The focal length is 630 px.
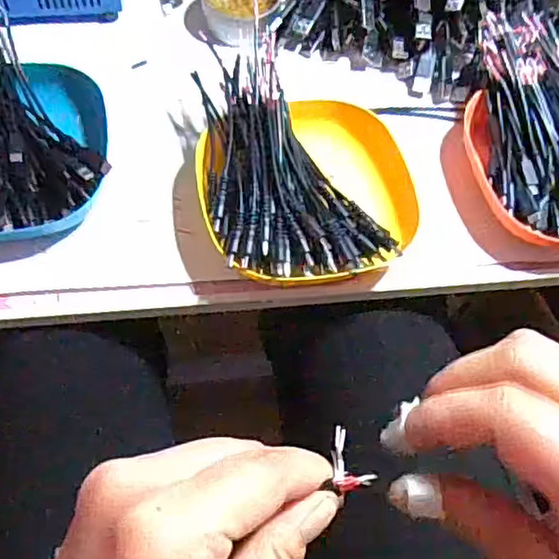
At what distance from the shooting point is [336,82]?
19.60 inches

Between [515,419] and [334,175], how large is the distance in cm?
28.5

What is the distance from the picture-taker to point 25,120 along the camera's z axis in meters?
0.427

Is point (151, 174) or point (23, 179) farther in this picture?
point (151, 174)

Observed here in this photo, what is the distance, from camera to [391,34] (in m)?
0.485

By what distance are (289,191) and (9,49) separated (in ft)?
0.750

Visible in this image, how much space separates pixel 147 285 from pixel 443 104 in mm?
266

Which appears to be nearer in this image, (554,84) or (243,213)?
(243,213)

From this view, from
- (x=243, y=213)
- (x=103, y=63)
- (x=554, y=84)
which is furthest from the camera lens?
(x=103, y=63)

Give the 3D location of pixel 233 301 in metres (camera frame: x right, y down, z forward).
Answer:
(-0.030, 0.014, 0.403)

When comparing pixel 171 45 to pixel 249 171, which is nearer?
pixel 249 171

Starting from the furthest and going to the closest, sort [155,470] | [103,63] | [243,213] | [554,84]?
[103,63] → [554,84] → [243,213] → [155,470]

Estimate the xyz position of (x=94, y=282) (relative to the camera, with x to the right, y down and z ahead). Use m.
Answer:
(-0.119, 0.002, 0.400)

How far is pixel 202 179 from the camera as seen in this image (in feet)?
1.337

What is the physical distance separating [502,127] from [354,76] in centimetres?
12.7

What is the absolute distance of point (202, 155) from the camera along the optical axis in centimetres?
41.7

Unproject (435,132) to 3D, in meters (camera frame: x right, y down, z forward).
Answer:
(0.117, -0.110, 0.469)

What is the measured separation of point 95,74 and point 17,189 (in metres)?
0.132

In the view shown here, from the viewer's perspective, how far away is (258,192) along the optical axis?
39.0cm

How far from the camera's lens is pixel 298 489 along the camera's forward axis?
0.654ft

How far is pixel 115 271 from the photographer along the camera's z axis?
405mm

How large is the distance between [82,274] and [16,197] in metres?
0.063

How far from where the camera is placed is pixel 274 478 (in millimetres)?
191
